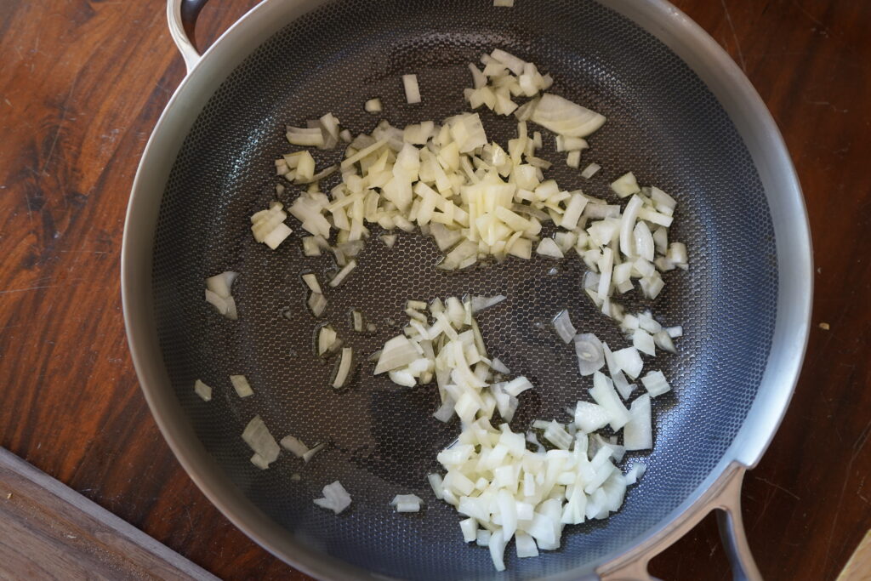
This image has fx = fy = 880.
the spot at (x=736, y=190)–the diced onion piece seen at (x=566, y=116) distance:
87 mm
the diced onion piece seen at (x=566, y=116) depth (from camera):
423 mm
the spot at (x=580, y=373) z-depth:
420 mm
